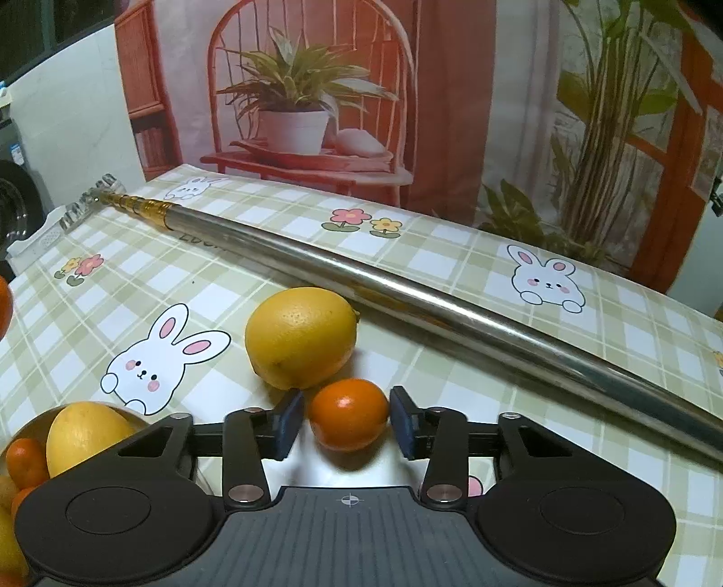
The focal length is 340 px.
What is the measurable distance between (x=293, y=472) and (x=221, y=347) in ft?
0.333

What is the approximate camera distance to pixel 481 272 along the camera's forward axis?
0.265m

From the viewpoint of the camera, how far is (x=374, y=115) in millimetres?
460

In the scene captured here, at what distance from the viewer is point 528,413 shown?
16.9 centimetres

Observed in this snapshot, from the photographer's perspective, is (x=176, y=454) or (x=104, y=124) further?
(x=104, y=124)

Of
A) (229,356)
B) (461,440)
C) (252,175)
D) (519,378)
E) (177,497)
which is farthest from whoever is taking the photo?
(252,175)

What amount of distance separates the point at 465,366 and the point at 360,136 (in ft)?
1.452

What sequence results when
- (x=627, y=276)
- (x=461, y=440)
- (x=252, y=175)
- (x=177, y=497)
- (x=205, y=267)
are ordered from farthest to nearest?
(x=252, y=175) > (x=627, y=276) > (x=205, y=267) > (x=461, y=440) > (x=177, y=497)

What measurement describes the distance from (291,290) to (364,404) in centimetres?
7.3

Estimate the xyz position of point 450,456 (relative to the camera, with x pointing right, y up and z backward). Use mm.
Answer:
(24, -33, -71)

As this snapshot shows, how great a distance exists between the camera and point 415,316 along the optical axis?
0.205 metres

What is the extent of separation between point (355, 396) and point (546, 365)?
0.374 feet

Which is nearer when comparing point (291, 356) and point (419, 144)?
point (291, 356)

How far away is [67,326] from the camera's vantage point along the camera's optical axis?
0.763ft

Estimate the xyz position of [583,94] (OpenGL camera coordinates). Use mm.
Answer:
(314, 295, -291)

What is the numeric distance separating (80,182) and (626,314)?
5.324 feet

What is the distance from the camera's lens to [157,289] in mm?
262

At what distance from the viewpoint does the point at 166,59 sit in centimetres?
48.2

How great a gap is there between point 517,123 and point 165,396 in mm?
510

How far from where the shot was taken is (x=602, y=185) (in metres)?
0.357

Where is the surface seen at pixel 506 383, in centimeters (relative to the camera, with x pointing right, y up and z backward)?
(9.6, -4.1, -18.4)

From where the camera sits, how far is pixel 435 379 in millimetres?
192
